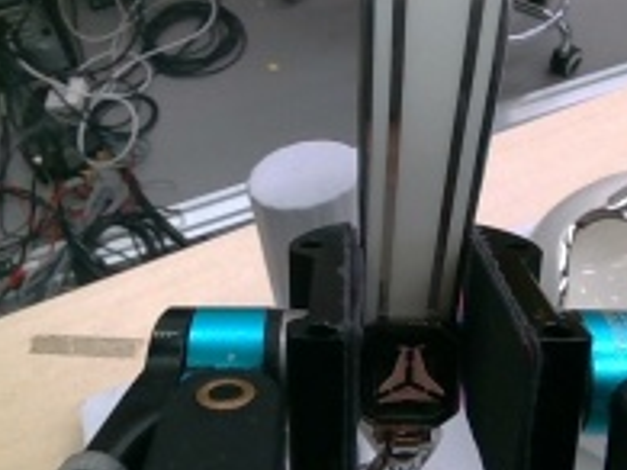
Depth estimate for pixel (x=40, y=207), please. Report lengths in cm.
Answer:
130.3 cm.
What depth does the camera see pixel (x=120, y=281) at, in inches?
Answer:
17.4 in.
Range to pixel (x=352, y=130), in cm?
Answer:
138.0 cm.
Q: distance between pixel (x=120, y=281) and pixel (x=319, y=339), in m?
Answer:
0.382 m.
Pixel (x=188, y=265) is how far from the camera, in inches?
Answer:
17.5 in.
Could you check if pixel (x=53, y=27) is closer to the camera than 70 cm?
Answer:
No.
